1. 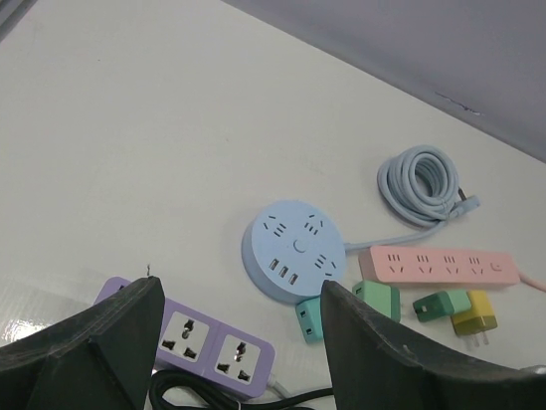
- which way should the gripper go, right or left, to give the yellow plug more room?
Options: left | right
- left
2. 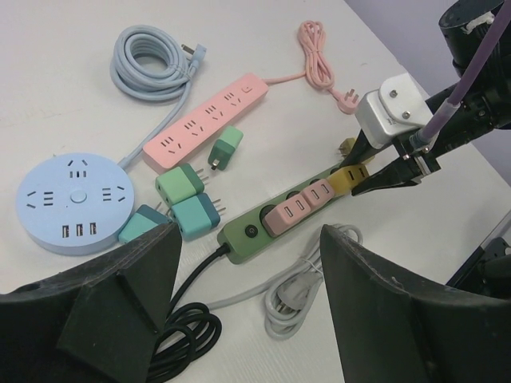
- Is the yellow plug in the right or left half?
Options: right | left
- right
